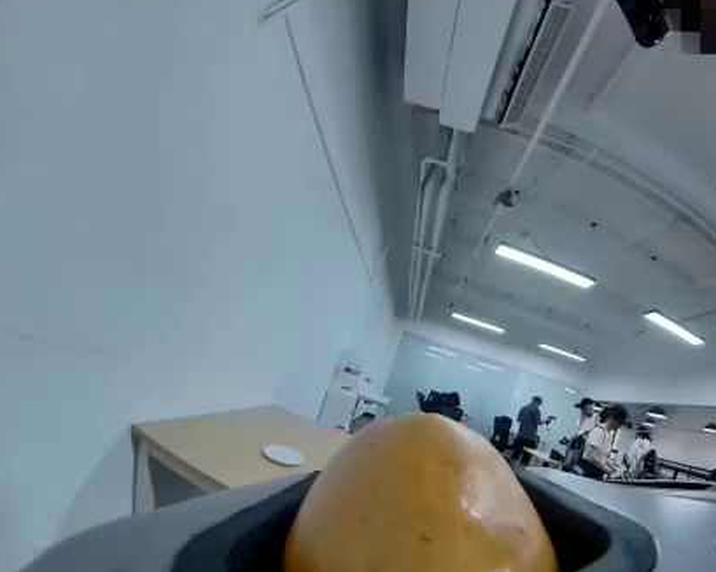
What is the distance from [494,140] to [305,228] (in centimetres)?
196.6

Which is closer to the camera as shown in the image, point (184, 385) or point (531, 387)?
point (184, 385)

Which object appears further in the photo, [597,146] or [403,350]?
[403,350]

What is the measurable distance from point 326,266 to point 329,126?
2.749ft

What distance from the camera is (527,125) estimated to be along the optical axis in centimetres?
173.4

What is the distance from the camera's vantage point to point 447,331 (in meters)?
5.164

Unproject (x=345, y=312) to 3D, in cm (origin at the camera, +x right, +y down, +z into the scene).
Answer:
(-11.7, 24.0, 247.2)

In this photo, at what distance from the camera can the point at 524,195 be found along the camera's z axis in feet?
8.335

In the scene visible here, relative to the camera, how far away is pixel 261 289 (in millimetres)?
1201

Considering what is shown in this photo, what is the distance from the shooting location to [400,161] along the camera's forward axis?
2.551 meters

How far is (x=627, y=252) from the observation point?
2.270 meters

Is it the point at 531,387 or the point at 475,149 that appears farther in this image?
the point at 531,387

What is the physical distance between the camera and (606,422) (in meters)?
1.551

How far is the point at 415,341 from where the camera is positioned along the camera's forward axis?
5.226 m

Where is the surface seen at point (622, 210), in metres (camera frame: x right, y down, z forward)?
(2.585, -0.941, 1.902)

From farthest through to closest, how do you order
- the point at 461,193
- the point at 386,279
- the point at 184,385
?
the point at 386,279 → the point at 461,193 → the point at 184,385

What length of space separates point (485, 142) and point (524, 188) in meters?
0.678

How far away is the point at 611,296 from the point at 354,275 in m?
4.103

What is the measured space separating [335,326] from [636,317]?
5.096 m

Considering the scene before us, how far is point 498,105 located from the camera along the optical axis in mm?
1344

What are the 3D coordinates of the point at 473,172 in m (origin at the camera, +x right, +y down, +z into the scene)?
(1.180, -1.274, 2.648)

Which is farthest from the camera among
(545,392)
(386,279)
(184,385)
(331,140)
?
(545,392)

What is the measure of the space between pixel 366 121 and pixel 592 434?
3.073 metres
